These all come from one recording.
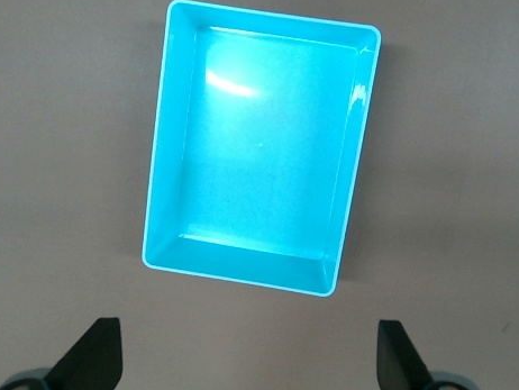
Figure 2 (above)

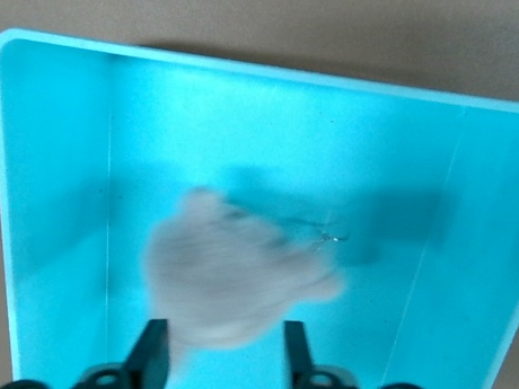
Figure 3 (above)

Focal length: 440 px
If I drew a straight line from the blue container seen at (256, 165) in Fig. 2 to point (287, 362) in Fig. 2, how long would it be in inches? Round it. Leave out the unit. 12
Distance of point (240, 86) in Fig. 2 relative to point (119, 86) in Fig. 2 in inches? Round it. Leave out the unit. 7
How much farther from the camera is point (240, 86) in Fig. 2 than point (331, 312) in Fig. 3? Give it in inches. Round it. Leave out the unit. 11
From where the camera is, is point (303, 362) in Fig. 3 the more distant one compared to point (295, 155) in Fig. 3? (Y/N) N.
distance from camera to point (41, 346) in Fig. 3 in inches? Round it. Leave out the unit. 10
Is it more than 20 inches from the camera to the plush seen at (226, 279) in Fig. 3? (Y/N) N.
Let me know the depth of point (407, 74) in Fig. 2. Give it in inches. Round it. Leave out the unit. 22
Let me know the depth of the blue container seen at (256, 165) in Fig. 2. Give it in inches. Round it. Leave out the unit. 24
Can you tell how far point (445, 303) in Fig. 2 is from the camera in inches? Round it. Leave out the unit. 25
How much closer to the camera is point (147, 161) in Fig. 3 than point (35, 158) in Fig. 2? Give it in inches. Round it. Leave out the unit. 14
